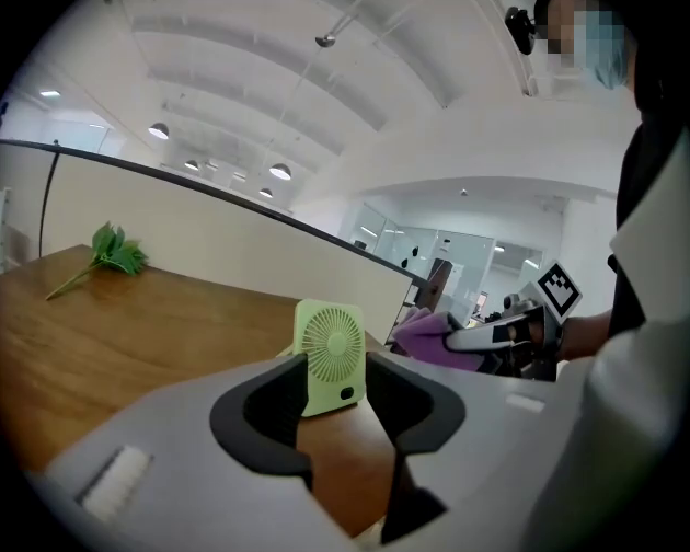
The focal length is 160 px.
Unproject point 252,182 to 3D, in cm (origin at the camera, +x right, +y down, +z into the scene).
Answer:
(-332.9, -338.4, 501.9)

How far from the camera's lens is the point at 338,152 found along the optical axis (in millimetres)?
3834

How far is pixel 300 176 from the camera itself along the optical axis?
4.969m

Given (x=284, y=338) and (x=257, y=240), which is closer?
(x=284, y=338)

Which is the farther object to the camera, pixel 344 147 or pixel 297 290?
pixel 344 147

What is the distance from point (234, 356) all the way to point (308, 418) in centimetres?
15.8

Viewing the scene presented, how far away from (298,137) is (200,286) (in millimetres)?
4728

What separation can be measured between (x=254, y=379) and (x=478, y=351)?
21.6 cm

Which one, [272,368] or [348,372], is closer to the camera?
[272,368]

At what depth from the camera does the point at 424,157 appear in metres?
1.858

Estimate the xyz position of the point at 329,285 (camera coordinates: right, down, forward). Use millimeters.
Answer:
(-68, 40, 697)

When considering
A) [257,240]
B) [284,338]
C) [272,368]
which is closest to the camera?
[272,368]

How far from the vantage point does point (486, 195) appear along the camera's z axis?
231.6 centimetres

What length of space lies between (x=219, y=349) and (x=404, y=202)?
4538 mm

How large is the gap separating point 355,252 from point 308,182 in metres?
5.711

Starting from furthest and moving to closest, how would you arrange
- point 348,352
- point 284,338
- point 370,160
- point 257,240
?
point 370,160
point 257,240
point 284,338
point 348,352

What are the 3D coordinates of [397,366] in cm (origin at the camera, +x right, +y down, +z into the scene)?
(2.9, 5.1, 8.4)

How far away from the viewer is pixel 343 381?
0.232m

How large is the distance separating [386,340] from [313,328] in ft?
3.168

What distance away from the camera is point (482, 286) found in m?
2.653

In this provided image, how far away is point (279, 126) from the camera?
119.30 inches

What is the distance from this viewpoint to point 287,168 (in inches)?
131.04

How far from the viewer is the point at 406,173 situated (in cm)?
208.9
